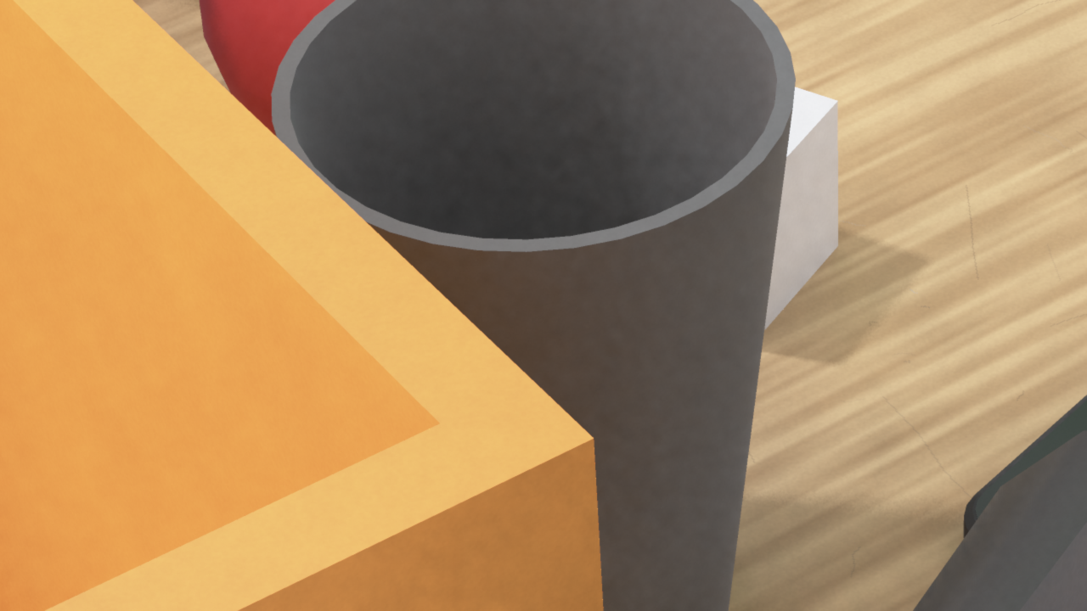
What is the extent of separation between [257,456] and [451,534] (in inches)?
3.11

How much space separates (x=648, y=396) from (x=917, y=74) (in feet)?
0.695

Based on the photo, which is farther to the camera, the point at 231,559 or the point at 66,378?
the point at 66,378

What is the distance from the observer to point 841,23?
839 millimetres

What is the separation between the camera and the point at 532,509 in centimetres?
48.5

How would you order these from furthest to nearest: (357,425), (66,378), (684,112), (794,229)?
(794,229) → (684,112) → (66,378) → (357,425)

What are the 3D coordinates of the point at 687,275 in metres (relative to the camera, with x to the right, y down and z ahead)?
(0.023, -0.005, 0.616)

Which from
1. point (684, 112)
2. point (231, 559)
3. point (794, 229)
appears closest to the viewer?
point (231, 559)

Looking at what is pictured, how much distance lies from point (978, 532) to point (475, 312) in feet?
0.382

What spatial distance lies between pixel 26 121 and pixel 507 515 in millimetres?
133

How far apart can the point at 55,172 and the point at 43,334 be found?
0.147 feet

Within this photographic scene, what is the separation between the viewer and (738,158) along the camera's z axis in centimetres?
66.1

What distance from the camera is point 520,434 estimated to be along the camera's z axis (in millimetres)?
486

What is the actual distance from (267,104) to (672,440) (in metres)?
0.167

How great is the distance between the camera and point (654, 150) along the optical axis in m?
0.679

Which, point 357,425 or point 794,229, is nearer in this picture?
point 357,425

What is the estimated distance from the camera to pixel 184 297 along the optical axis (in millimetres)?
551

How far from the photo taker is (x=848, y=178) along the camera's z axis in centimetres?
79.7

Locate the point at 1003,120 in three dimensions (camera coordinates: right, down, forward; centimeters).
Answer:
(9.6, -3.9, 80.9)

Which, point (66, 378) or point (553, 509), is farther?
point (66, 378)

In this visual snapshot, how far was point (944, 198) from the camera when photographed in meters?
0.790

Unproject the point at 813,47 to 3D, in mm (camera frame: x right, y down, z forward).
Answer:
(58, -55, 832)

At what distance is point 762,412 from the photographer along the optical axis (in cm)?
74.3
